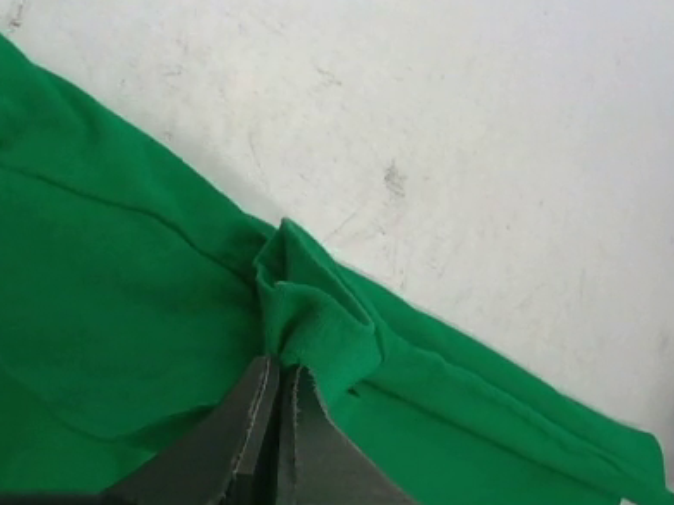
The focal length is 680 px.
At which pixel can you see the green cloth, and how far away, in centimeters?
(316, 319), 15.4 centimeters

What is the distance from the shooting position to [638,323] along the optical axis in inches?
22.43

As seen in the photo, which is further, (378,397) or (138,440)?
(378,397)

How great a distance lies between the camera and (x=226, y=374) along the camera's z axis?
10.35 inches

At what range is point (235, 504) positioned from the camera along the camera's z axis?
0.073 m

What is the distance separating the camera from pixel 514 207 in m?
0.433

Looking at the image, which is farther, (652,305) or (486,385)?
(652,305)

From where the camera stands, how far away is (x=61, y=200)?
0.738 feet

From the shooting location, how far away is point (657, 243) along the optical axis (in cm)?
57.4

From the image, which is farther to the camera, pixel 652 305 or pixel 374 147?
pixel 652 305

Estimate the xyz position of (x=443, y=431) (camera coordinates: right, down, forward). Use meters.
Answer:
(0.059, 0.099, 0.370)

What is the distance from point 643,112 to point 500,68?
0.615 ft

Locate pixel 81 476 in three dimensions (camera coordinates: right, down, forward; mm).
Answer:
(-92, 81, 234)

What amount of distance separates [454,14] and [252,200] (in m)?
0.164

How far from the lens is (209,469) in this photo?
0.084 meters

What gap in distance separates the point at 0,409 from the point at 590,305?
1.377ft

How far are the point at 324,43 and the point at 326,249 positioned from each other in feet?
0.310

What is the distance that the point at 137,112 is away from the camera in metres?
0.259
